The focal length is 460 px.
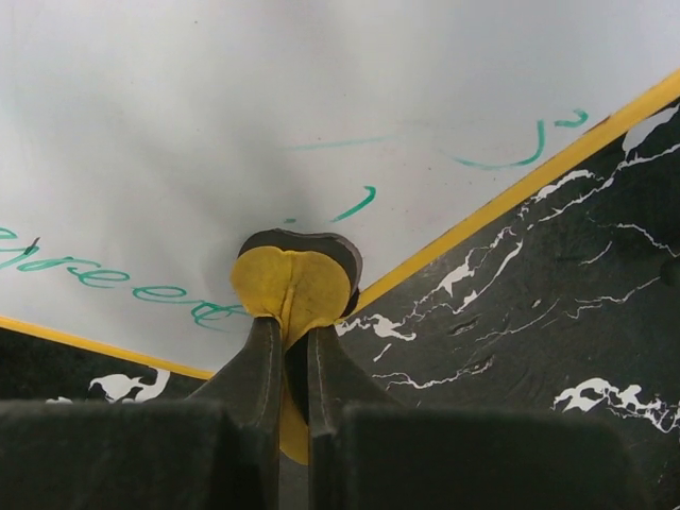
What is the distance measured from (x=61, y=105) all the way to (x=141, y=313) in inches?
3.19

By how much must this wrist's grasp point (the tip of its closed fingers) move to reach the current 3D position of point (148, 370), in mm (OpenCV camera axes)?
(-70, 35, 61)

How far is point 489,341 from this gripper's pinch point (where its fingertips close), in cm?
11.8

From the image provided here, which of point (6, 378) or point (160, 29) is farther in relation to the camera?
point (6, 378)

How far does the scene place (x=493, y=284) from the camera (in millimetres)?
215

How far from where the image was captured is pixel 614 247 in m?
0.22

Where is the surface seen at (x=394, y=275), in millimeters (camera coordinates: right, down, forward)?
(17, 7, 147)

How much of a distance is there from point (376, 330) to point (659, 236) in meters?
0.13

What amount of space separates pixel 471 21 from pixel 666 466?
25.7cm

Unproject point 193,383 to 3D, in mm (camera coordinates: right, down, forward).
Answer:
(-69, 60, 211)

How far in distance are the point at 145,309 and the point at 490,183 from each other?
12.3 centimetres

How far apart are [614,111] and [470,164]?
34 mm

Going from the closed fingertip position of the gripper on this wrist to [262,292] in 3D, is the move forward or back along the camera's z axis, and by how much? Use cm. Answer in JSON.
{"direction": "back", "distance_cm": 2.5}

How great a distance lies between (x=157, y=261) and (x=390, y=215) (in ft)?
0.25

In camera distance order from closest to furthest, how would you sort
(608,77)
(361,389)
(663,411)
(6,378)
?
1. (361,389)
2. (608,77)
3. (6,378)
4. (663,411)

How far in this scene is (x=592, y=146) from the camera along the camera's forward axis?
0.393ft

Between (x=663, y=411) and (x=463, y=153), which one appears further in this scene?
(x=663, y=411)

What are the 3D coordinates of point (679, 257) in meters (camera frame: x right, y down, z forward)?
(0.143, 0.001, 0.205)

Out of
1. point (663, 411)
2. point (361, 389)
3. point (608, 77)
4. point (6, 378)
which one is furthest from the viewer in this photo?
point (663, 411)

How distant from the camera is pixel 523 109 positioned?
115mm

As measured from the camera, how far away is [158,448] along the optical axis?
0.102ft

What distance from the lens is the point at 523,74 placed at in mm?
110

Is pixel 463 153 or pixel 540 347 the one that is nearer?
pixel 463 153

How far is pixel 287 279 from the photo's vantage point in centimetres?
12.2

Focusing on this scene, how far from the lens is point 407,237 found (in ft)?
0.45

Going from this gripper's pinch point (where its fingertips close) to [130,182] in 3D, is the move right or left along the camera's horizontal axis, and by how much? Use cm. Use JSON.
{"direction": "left", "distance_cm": 3.9}

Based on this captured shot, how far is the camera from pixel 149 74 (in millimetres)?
106
